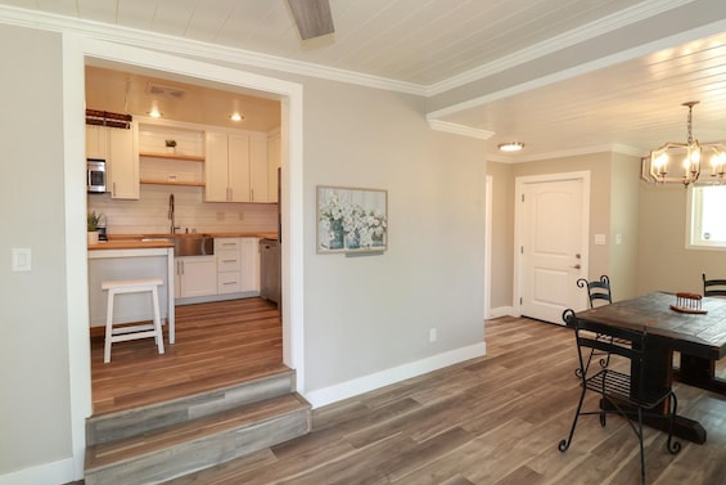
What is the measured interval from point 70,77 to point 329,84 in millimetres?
1692

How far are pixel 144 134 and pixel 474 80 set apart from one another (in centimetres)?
477

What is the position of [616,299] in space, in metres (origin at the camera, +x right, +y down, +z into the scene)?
(3.48, 0.78, 5.07)

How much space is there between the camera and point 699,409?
308 cm

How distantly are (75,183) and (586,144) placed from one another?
545 cm

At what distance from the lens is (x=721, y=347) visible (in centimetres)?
220

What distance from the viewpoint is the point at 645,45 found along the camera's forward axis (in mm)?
2034

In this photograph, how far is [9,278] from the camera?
216cm

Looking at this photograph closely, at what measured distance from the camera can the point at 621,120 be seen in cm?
364

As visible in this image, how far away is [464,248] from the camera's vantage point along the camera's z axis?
159 inches

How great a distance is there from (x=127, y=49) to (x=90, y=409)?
88.1 inches

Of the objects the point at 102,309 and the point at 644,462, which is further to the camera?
the point at 102,309

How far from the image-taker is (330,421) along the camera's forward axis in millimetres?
2911

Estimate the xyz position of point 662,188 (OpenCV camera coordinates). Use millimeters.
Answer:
(4187, -756, 5135)

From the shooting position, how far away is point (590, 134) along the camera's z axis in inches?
169

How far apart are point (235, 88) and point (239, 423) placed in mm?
2363

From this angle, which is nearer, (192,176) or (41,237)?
(41,237)

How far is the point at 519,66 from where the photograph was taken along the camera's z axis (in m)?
2.67

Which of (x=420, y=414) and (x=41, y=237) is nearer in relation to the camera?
(x=41, y=237)

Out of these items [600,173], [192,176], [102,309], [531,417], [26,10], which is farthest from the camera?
[192,176]

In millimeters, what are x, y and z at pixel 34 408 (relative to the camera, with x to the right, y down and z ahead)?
(-1924, 969, 2227)

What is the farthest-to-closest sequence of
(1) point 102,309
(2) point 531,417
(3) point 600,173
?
(3) point 600,173 → (1) point 102,309 → (2) point 531,417

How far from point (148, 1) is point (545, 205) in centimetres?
537
